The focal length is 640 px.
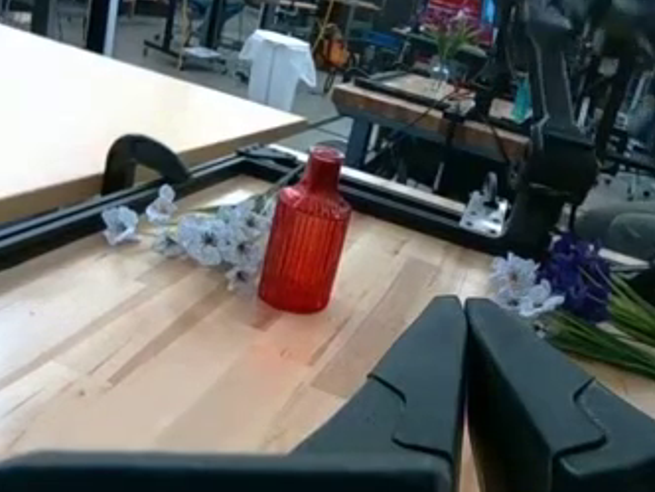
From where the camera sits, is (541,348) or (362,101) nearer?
(541,348)

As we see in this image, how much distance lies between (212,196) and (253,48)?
4528mm

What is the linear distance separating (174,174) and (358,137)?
123.5 centimetres

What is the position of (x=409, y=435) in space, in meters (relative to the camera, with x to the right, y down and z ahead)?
(0.008, 0.018, 0.062)

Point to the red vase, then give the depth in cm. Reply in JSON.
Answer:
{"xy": [302, 234], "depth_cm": 49.7}

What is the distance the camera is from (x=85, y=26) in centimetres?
392.1

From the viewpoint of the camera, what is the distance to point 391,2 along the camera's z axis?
5211 mm

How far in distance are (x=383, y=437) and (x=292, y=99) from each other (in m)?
5.085

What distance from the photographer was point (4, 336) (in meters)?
0.419

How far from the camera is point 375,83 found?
1947 mm

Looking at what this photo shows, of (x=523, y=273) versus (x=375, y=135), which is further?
(x=375, y=135)

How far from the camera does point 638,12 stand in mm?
542

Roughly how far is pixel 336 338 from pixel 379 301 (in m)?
0.090

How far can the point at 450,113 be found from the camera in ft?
5.737

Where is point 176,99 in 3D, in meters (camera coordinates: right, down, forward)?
(-0.257, -0.254, 1.138)

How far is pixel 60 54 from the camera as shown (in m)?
1.269

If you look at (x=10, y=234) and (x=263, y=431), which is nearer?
(x=263, y=431)

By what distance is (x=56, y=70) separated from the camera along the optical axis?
113.5 centimetres
